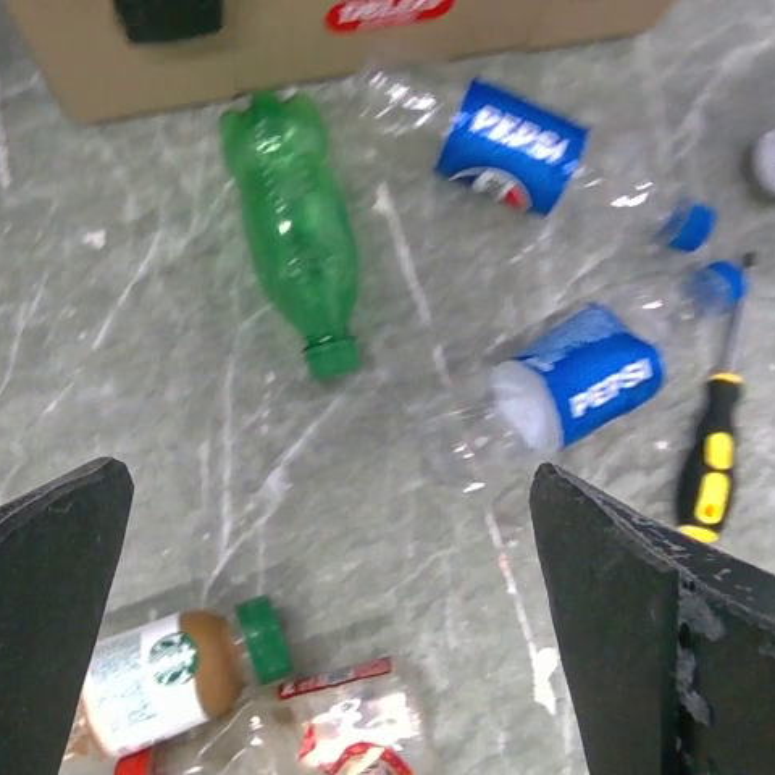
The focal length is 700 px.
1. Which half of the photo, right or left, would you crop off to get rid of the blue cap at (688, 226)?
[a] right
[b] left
[a] right
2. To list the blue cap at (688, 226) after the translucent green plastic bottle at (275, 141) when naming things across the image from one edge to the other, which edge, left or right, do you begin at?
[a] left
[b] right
[a] left
